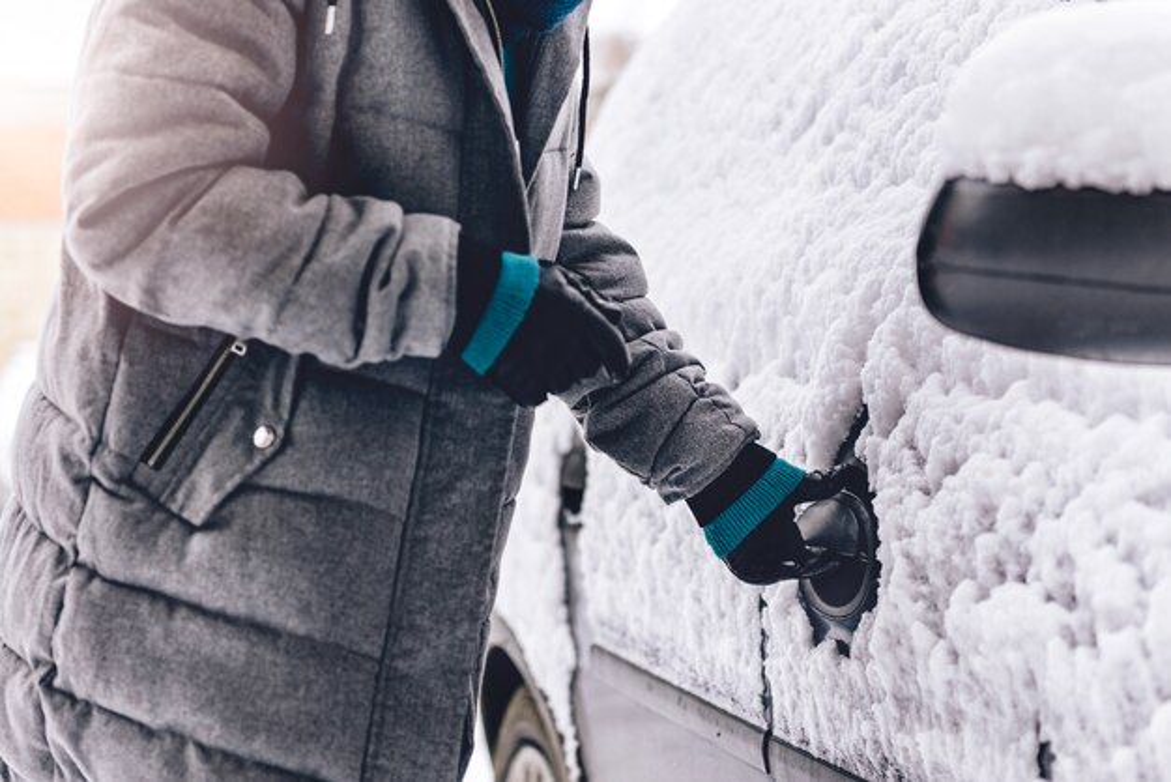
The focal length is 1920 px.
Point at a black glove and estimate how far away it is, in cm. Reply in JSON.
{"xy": [767, 515], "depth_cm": 154.8}
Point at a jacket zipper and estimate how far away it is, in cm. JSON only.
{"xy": [193, 403], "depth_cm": 138.8}
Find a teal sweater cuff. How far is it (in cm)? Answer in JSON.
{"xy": [504, 311], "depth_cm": 137.0}
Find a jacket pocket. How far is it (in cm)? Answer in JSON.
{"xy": [201, 414], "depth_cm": 139.2}
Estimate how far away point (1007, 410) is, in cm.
133.0
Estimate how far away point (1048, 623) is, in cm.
124.6
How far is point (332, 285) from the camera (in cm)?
131.1
